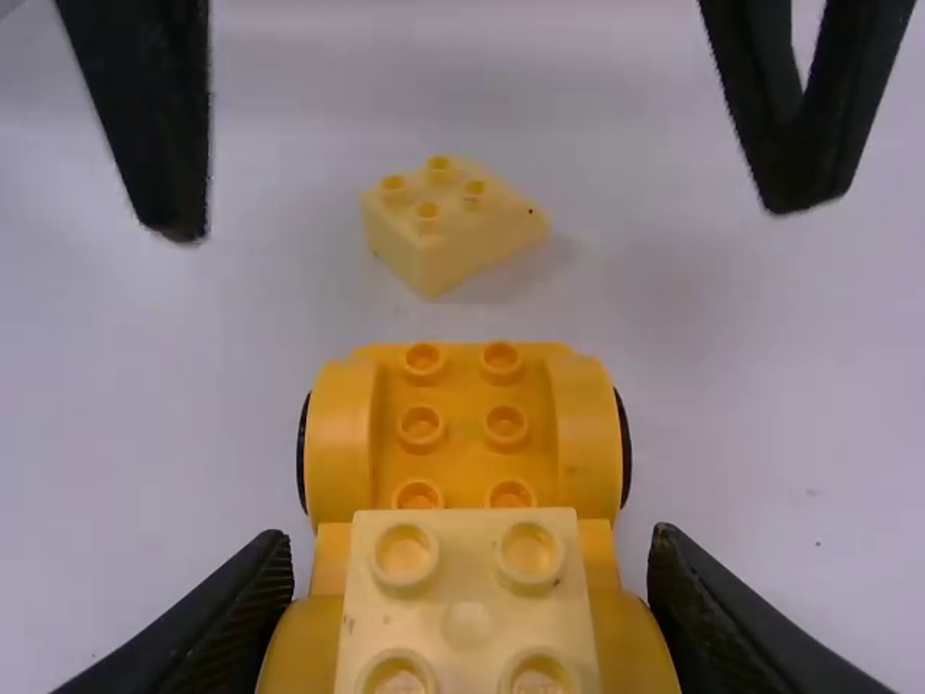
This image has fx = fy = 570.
**How wide is the studded yellow block at (444, 220), for grasping purposes?**
About 43 millimetres

**Say the depth of the studded yellow block at (444, 220).**
About 155 millimetres

